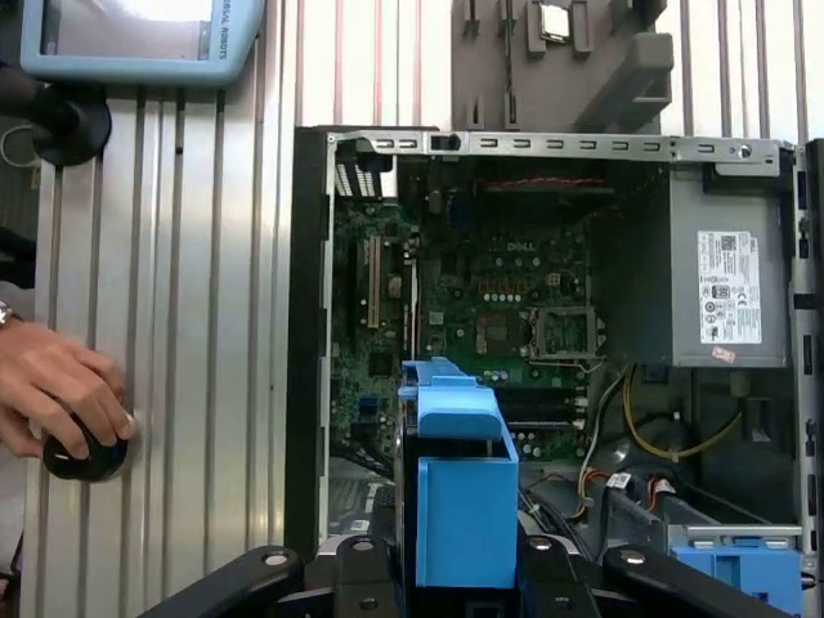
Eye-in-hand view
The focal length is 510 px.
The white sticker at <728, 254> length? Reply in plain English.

Around 7.7 centimetres long.

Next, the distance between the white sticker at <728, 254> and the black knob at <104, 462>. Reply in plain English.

About 53.6 centimetres, straight-line.

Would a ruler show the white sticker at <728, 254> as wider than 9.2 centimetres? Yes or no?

No.

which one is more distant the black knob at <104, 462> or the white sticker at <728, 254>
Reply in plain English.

The black knob is more distant.

